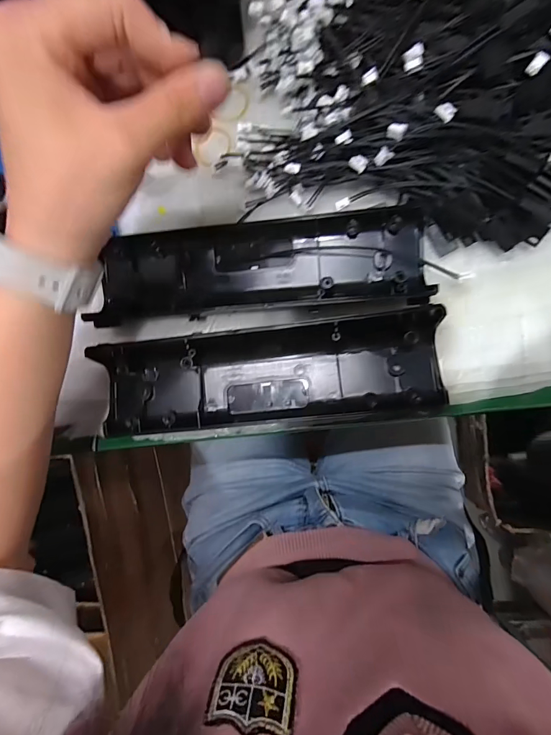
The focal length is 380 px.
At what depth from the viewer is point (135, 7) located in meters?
0.15

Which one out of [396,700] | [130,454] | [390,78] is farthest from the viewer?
[130,454]

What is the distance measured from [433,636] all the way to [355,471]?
0.26m

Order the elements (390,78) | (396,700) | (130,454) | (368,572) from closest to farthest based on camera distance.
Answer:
1. (396,700)
2. (390,78)
3. (368,572)
4. (130,454)

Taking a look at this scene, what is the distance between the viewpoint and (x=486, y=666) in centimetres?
20.5

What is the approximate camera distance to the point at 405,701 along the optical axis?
0.595 ft

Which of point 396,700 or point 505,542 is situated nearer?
point 396,700

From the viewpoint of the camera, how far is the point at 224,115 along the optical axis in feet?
1.00

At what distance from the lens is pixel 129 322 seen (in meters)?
0.30

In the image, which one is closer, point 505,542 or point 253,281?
point 253,281

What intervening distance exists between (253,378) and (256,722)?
0.19m

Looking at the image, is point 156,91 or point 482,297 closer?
point 156,91

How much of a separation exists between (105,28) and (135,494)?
0.70 metres

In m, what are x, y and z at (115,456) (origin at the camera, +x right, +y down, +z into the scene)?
(-0.291, 0.163, 0.677)

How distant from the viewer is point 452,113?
0.779 ft

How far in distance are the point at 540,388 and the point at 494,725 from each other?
19.9 cm

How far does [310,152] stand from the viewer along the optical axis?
0.880 feet

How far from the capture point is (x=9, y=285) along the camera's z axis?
17.2 cm

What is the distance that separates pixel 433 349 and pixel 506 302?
0.203 feet

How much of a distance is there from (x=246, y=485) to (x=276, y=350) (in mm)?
240

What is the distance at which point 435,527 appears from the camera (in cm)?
39.7

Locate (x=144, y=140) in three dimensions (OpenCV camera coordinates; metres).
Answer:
(-0.054, -0.093, 0.155)

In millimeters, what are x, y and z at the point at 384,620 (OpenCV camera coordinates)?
(68, 159, 234)
